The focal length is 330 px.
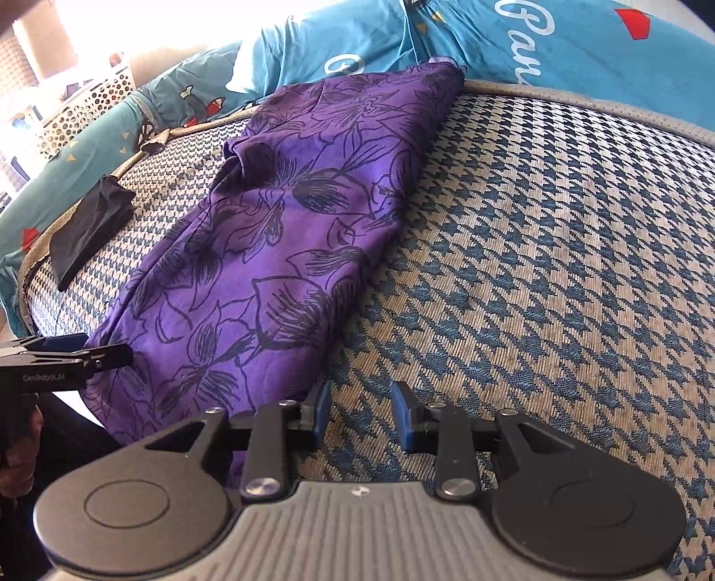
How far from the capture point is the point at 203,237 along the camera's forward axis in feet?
0.865

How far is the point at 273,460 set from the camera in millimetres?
65

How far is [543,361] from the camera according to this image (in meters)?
0.158

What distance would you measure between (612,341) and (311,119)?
339 millimetres

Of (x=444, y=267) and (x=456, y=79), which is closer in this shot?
(x=444, y=267)

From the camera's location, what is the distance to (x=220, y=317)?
8.72 inches

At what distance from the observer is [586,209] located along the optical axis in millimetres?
211

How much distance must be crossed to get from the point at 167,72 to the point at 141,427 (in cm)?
81.3

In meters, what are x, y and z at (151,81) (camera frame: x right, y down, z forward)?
(-0.547, -0.603, 0.591)

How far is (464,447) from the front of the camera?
0.071 meters

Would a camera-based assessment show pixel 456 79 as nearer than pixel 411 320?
No

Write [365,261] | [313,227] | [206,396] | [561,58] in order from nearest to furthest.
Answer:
[206,396] < [365,261] < [313,227] < [561,58]

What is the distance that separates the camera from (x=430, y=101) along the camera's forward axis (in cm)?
28.4

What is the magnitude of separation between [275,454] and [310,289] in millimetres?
153

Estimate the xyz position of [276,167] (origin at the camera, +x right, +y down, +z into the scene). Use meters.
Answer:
(-0.084, -0.144, 0.308)

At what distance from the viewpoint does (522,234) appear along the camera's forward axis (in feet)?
0.715

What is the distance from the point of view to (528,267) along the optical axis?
0.653 feet

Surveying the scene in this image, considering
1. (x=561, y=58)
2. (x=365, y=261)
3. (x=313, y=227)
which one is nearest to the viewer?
(x=365, y=261)

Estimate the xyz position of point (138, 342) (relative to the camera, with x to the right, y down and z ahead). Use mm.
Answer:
(-183, 26, 232)

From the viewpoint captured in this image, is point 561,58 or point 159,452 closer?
point 159,452

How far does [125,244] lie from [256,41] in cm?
43.6

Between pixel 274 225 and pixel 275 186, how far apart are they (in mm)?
65

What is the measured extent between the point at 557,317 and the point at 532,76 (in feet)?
1.276
